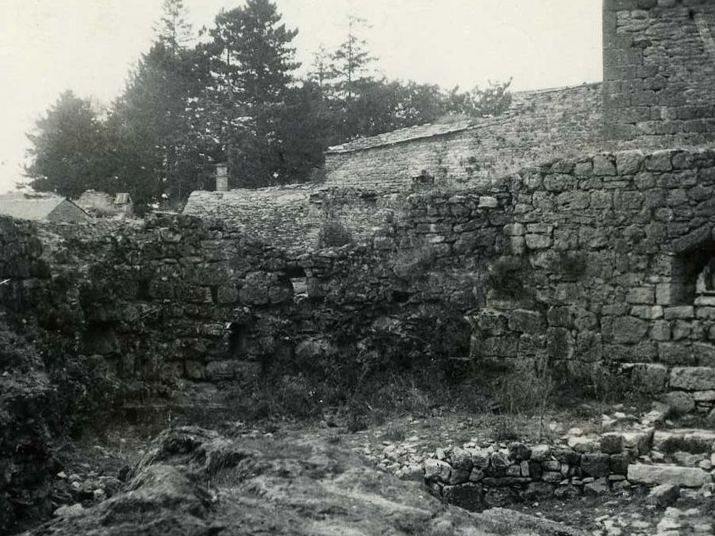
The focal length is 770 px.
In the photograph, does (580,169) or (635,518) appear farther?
(580,169)

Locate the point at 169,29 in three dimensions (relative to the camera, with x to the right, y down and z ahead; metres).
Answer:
(-7.93, -10.09, 32.73)

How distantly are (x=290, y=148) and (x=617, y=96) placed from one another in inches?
829

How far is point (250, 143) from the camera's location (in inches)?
1173

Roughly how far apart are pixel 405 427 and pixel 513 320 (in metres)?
1.87

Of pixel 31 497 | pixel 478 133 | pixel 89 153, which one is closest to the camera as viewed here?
pixel 31 497

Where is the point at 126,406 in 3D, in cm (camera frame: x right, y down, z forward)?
(-233, 139, 780)

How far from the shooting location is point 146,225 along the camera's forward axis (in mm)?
8254

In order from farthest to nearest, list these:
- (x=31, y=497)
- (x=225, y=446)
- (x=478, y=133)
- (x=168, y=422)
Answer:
(x=478, y=133)
(x=168, y=422)
(x=31, y=497)
(x=225, y=446)

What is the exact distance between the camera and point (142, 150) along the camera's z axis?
3053 centimetres

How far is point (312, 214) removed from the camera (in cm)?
2022

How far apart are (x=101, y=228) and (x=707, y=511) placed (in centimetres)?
615

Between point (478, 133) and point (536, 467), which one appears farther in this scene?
point (478, 133)

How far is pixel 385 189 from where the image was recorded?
20.2m

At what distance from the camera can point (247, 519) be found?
132 inches

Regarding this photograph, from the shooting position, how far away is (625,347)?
25.3 ft

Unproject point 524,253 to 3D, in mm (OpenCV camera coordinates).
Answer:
(1812, -160, 8318)

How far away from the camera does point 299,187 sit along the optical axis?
2250 cm

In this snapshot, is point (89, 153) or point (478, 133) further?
point (89, 153)

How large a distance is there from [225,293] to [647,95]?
21.5ft

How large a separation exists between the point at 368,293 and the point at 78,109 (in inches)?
1088

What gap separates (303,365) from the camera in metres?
8.45

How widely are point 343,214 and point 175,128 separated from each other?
13897mm
